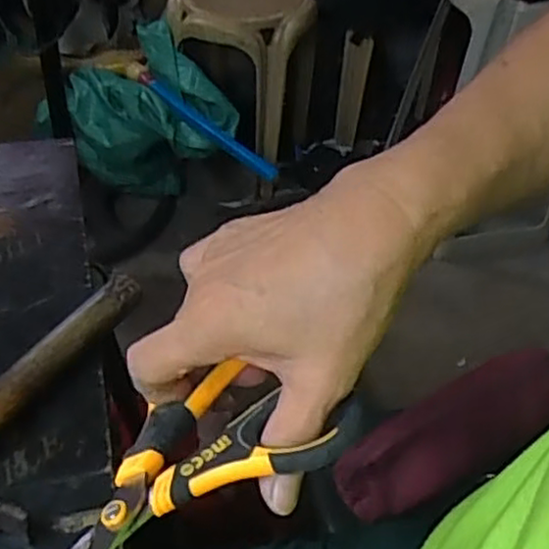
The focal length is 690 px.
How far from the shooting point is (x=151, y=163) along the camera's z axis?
1.557m

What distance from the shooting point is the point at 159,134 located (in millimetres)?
1464

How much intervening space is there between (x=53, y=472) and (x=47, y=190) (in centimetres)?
23.7

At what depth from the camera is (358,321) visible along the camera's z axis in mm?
266

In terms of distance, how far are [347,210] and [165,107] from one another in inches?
49.85

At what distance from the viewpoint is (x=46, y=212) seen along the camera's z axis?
0.487 metres

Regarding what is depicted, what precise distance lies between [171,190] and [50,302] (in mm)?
1253

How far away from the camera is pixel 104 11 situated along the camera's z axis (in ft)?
5.785

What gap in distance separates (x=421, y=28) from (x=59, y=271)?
1502mm

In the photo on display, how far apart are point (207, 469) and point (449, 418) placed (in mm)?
341

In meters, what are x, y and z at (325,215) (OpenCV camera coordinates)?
(0.020, -0.024, 0.280)

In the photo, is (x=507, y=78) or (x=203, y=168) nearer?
(x=507, y=78)

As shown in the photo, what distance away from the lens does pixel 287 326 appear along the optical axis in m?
0.268

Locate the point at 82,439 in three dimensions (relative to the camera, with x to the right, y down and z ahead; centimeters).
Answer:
(-9.9, 8.6, 35.0)

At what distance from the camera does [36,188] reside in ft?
1.651

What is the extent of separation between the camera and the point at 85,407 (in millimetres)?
366

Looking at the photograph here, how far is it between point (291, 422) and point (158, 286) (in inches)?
49.78

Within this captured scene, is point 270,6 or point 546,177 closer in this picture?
point 546,177

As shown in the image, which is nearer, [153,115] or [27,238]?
[27,238]

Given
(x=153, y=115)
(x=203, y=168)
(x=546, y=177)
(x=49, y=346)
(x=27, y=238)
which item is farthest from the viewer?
(x=203, y=168)

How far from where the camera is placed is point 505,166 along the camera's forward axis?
0.965 ft

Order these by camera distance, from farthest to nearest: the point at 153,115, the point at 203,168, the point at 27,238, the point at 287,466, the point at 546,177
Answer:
the point at 203,168 > the point at 153,115 > the point at 27,238 > the point at 546,177 > the point at 287,466

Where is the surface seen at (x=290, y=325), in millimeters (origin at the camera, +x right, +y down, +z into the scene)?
(6, 20, 267)
